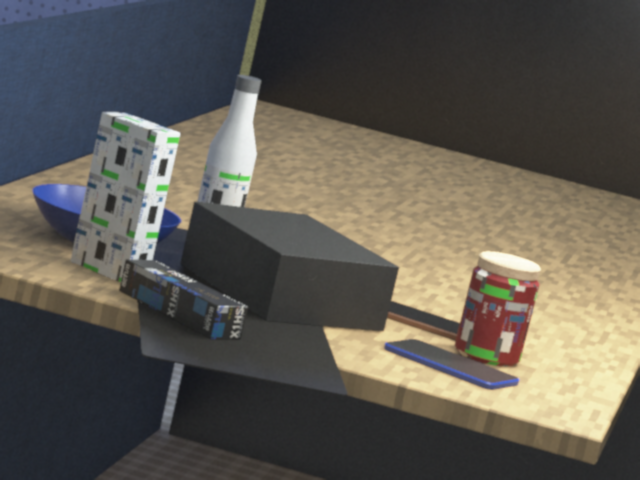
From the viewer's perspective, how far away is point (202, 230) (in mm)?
3034

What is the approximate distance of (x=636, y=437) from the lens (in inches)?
178.56

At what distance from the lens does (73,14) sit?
140.72 inches

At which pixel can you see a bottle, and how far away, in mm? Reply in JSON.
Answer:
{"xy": [232, 150], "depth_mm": 3122}

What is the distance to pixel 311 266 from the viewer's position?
9.489ft

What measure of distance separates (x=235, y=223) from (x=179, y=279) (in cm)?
18.8

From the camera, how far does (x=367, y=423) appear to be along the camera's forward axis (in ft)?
15.23

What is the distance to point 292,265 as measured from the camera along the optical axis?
2.88 metres

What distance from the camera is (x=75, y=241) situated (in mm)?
2946

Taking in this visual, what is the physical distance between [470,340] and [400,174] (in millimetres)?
1231

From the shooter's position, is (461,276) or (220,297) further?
(461,276)

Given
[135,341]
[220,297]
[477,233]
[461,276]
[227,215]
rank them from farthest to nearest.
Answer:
[135,341]
[477,233]
[461,276]
[227,215]
[220,297]

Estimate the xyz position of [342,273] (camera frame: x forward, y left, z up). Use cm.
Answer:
(291.6, -2.6, -3.9)

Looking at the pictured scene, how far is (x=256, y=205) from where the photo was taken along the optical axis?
3581 millimetres

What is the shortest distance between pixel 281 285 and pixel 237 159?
0.29m

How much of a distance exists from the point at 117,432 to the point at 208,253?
1468 millimetres

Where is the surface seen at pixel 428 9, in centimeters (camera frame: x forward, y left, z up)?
(450.7, -19.6, 41.6)

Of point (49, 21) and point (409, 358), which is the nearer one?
point (409, 358)
